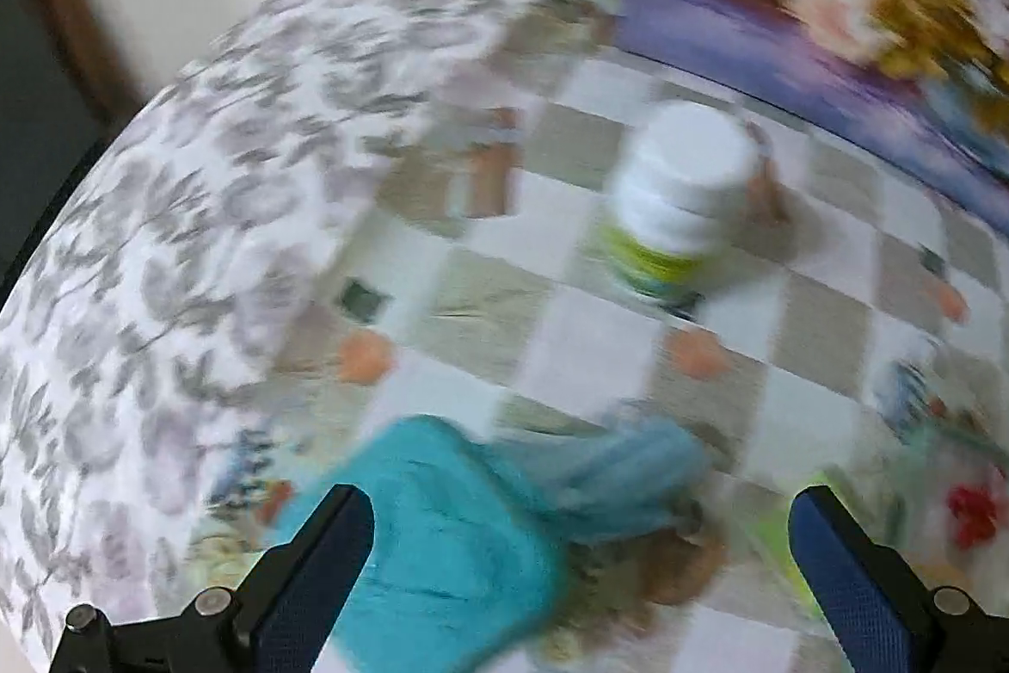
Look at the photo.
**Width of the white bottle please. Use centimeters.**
Somewhere near 5.9 cm.

